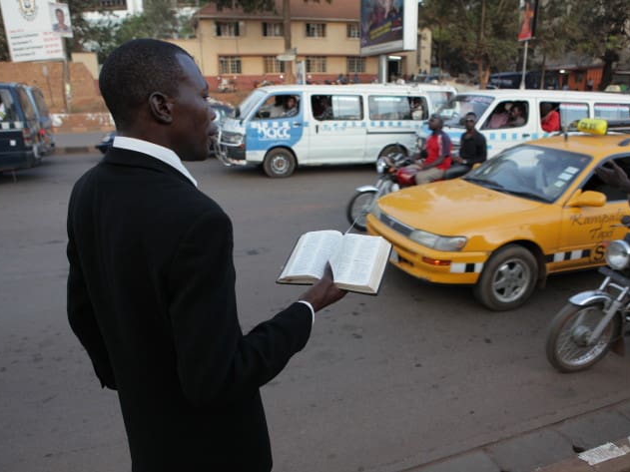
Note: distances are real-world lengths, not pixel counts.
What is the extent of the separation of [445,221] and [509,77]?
3811 cm

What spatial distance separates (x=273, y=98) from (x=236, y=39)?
32143 mm

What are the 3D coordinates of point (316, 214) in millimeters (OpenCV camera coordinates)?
(34, -352, 7978)

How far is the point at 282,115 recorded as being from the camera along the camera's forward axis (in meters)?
10.8

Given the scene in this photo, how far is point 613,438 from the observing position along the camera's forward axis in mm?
2897

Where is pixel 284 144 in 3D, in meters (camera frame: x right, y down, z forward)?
(-0.68, -2.02, 10.95)

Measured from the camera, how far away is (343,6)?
4180cm

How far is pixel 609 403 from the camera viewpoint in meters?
3.26

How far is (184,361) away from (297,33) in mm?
43161

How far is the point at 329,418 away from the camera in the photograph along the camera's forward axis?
10.2 ft

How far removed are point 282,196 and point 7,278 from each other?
16.0ft

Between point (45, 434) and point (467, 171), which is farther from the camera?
point (467, 171)

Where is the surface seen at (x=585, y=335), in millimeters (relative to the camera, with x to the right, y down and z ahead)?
(1916, 707, 3481)

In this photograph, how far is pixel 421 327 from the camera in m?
4.27

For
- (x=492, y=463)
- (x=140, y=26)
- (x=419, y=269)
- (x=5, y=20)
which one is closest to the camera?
(x=492, y=463)

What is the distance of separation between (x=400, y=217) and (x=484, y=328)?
132 cm

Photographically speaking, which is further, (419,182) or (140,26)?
(140,26)

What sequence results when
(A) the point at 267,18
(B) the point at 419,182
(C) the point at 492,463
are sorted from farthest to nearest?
(A) the point at 267,18
(B) the point at 419,182
(C) the point at 492,463

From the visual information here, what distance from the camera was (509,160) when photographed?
17.7 ft

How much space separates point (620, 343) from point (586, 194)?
1.45 metres

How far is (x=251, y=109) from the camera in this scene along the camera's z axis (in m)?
10.7

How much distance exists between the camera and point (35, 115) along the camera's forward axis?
35.4 ft

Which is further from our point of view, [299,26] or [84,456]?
[299,26]
